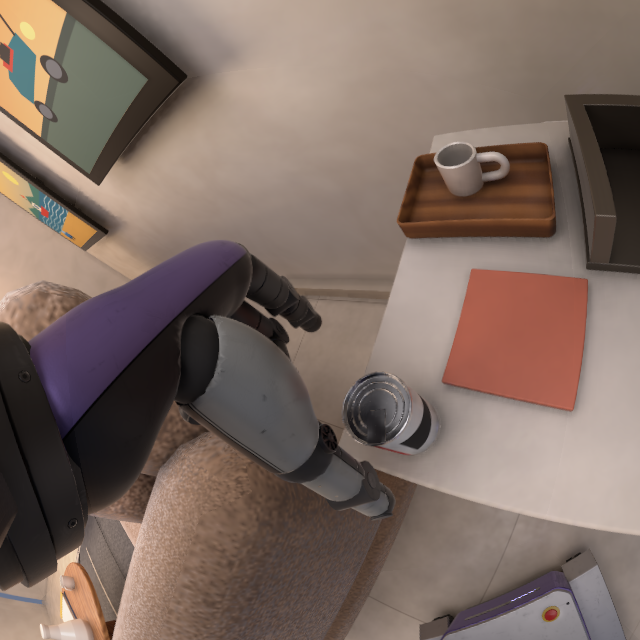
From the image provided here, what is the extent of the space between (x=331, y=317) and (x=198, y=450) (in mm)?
1305

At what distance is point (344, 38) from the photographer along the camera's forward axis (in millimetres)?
488

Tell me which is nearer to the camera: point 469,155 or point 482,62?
point 469,155

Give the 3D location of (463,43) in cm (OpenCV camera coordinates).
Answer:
(26.9, -51.9, 40.7)

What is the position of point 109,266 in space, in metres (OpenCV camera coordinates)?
(-2.750, -0.699, 3.577)

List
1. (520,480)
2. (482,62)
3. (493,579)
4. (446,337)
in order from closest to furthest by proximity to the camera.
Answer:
(520,480) < (446,337) < (482,62) < (493,579)

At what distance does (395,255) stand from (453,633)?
128.6cm

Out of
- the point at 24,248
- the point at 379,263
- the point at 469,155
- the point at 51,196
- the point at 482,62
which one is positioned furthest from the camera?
the point at 24,248

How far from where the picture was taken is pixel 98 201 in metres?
1.714

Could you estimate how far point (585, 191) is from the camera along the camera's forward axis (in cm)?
21.3

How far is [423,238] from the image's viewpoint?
0.360 meters

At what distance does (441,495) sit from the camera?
959mm

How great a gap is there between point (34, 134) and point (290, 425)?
1693 mm

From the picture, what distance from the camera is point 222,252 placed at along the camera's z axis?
0.175 m

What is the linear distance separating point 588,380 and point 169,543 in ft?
1.528

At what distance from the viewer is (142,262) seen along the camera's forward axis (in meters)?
2.757

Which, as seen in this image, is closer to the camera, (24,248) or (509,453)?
(509,453)

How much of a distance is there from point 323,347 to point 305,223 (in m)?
0.621

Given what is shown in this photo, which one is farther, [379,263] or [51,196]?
[51,196]

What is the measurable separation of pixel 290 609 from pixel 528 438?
434mm

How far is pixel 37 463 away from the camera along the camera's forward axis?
0.053 m

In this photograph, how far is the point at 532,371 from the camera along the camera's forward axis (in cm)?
22.2

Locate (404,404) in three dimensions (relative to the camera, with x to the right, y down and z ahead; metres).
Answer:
(0.057, 0.057, 0.208)
